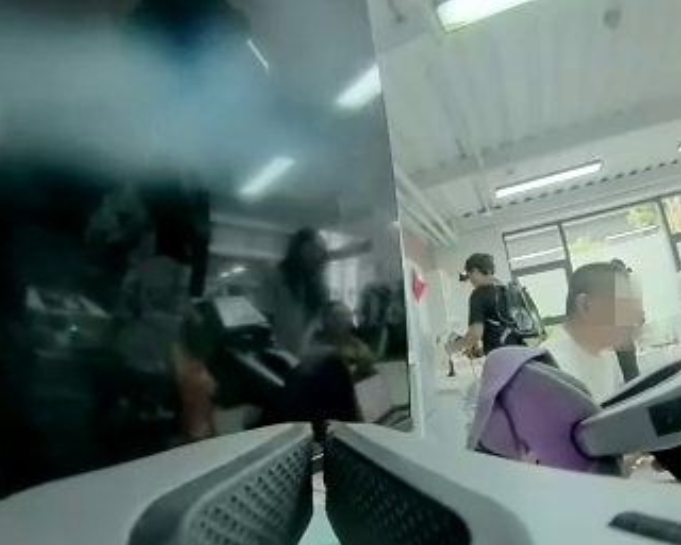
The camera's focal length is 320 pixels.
How far from the camera would you say the spot at pixel (224,503) is? Use a full sentence.
The spot at pixel (224,503) is at a depth of 6 cm.
Depth-wise, the spot at pixel (452,94) or the spot at pixel (228,505): which comes first? Use a full sentence.
Between the spot at pixel (452,94) and the spot at pixel (228,505), the one closer to the camera is the spot at pixel (228,505).
What's the camera's distance to the spot at pixel (579,73)? Use a full sentence.
Seen from the camera, the spot at pixel (579,73) lies at a depth of 218 cm.
Guess how far the spot at pixel (420,288) is from the lens. Use a full sentence.
From the viewpoint of this photo, the spot at pixel (420,288) is 185 cm away.
How far apart, point to point, are the spot at pixel (452,94) and the spot at pixel (541,373)? Use a full sentence.
The actual distance between the spot at pixel (452,94) and the spot at pixel (541,373) is close to 290 cm.
The spot at pixel (464,92) — depth? Use a full sentence.
Looking through the camera, the spot at pixel (464,92) is about 245 cm away.
